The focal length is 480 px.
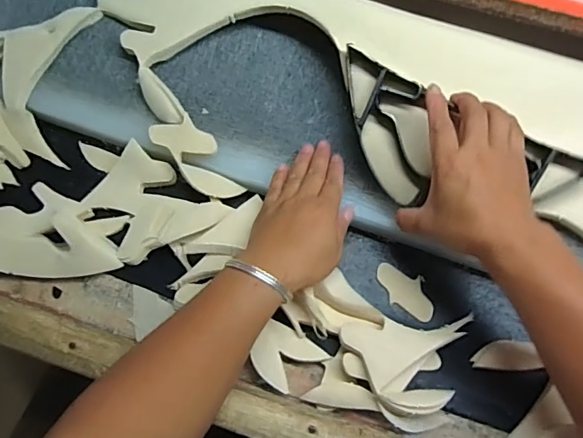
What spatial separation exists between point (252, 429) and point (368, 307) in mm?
151

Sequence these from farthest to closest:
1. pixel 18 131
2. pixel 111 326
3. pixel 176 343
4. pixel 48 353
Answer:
pixel 18 131
pixel 111 326
pixel 48 353
pixel 176 343

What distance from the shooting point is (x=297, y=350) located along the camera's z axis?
1.494ft

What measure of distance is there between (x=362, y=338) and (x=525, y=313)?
0.14 metres

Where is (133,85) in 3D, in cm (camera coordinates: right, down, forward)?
(-18.0, -15.1, 54.5)

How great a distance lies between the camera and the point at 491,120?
41.4 centimetres

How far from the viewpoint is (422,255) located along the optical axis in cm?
51.2

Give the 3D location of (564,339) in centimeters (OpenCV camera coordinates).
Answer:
(19.9, 8.7, 34.8)

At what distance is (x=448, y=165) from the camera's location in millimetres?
402

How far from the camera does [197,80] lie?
54.6cm

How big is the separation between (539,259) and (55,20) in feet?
1.84

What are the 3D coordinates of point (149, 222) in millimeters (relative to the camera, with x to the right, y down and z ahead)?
(-150, 3, 505)

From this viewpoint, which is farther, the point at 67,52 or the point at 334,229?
the point at 67,52

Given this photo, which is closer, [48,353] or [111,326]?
[48,353]

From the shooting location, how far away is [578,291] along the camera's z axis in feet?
1.14

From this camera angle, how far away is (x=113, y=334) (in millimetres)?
472

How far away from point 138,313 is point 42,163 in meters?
0.22

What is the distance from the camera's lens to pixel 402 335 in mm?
444

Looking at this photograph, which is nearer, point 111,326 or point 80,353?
point 80,353

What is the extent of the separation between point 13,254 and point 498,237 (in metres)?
0.46

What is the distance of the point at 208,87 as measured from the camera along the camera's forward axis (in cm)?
54.3

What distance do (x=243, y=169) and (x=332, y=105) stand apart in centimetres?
12.2

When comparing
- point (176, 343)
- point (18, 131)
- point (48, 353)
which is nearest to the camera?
point (176, 343)
